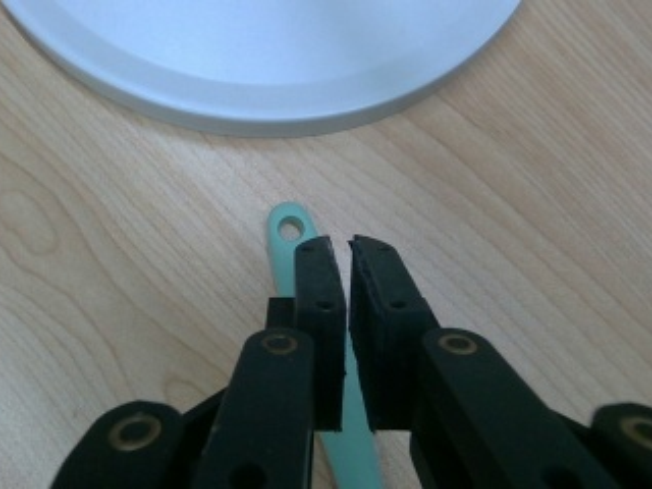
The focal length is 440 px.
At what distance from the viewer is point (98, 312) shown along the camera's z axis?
0.130 m

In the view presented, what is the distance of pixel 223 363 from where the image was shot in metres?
0.132

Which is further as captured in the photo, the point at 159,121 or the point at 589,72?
the point at 589,72

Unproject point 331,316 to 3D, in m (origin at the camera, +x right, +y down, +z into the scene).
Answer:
(0.001, 0.012, 0.075)

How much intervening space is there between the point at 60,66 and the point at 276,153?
77 mm

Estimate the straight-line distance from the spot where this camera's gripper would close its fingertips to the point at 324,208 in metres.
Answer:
0.037

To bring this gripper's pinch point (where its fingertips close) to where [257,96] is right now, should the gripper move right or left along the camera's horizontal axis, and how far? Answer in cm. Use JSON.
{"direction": "left", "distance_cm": 2.4}

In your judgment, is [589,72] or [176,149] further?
[589,72]

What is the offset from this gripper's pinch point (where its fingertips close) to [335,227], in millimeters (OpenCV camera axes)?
(0, -12, 31)

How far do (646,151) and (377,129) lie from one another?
9.7 cm

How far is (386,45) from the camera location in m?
0.146

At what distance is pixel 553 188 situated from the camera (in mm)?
155

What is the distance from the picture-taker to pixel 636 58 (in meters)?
0.168

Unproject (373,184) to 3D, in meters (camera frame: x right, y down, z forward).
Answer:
(0.016, -0.020, 0.148)

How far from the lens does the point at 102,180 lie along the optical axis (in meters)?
0.137

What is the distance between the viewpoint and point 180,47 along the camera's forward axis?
13.7 cm

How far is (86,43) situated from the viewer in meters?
0.132

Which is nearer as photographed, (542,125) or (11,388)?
(11,388)

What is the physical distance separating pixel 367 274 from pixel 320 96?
7.5cm

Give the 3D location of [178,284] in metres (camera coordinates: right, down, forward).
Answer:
(-0.046, 0.012, 0.135)

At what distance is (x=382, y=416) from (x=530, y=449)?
31mm

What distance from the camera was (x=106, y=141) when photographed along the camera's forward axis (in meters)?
0.139

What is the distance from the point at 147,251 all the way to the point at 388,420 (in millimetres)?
92

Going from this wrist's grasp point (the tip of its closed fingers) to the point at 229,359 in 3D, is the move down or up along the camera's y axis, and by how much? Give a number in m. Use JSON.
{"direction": "down", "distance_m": 0.028}

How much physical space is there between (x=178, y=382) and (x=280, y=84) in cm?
9.7
